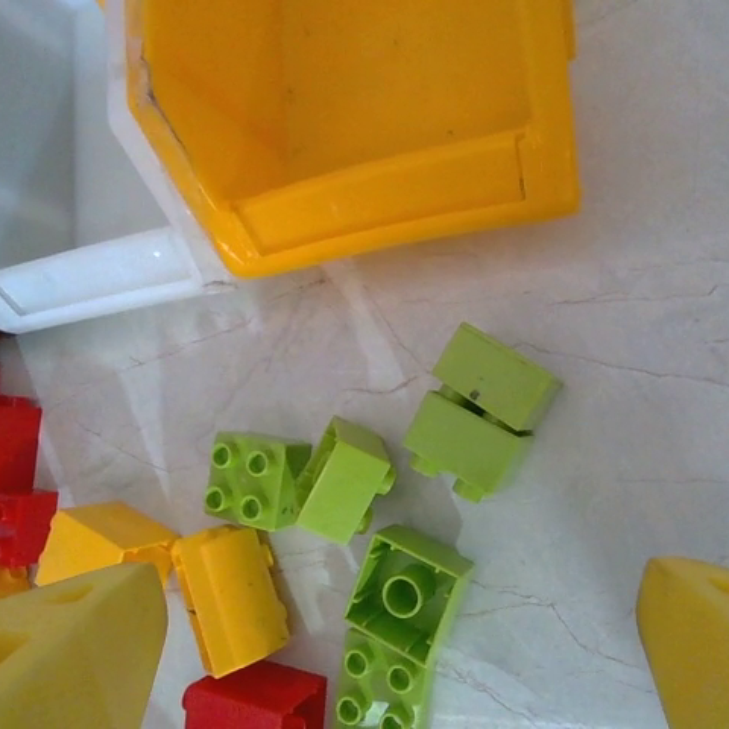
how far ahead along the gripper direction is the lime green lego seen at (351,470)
Approx. 0.087m.
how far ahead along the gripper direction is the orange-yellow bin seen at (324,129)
Approx. 0.185m.
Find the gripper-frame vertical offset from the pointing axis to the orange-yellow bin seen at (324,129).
It's 0.053m up in the gripper's frame.
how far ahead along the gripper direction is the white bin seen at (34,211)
Approx. 0.202m.
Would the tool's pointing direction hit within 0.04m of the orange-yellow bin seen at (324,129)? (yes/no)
No
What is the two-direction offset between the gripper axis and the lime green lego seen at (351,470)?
Move 0.014m to the left and 0.040m down.
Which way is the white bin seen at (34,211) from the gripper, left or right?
Left, no doubt.
